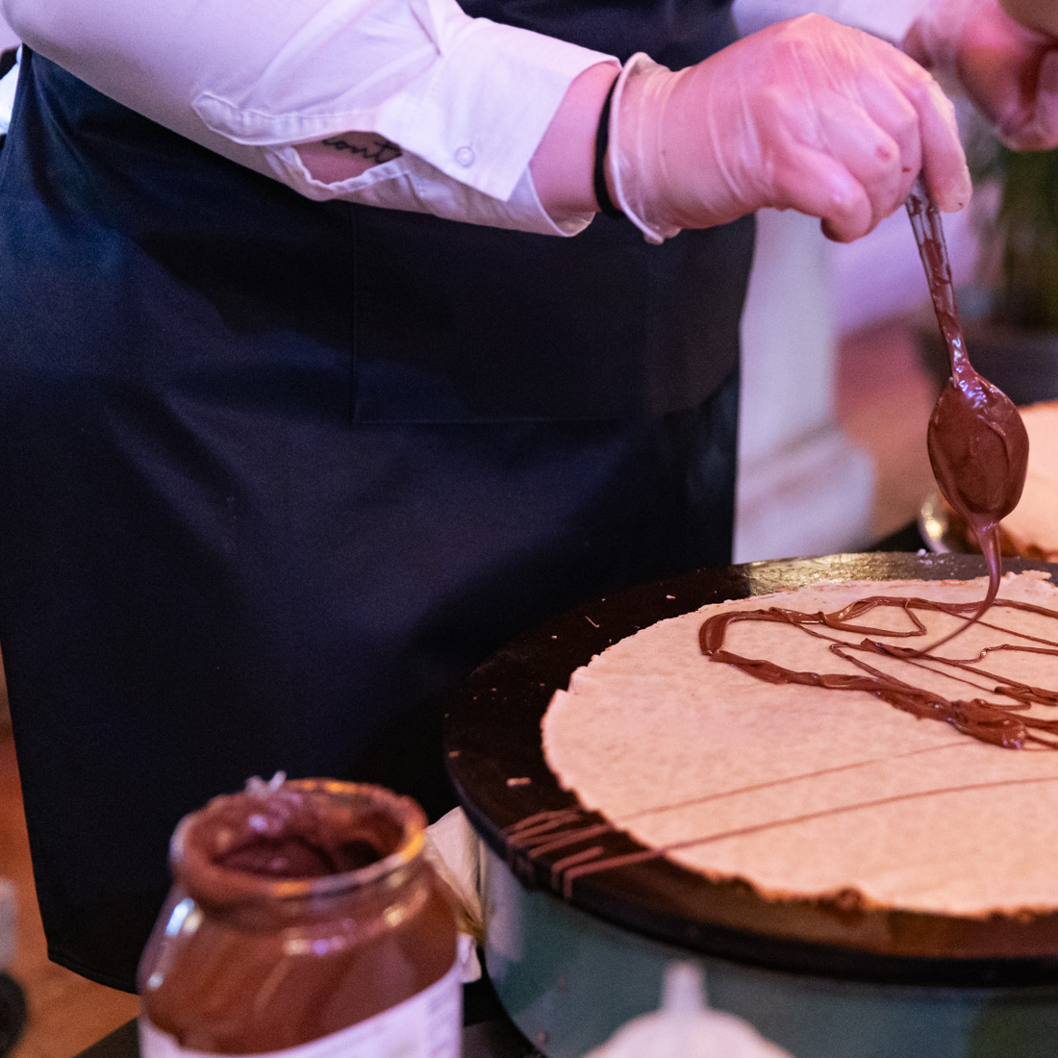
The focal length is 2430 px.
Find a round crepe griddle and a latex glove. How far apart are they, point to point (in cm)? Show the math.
Round crepe griddle: at (862, 929), depth ≈ 92.0 cm
Latex glove: at (781, 133), depth ≈ 112.5 cm
Gap in the image plane ≈ 33.9 cm
Depth gap = 112.5 - 92.0 = 20.5 cm
Distance = √(gap in the image plane² + depth gap²) = √(33.9² + 20.5²) = 39.6 cm
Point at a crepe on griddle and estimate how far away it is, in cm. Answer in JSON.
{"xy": [929, 775], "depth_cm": 105.7}
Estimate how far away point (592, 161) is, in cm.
114.7
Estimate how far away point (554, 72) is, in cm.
113.2
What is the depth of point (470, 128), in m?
1.123
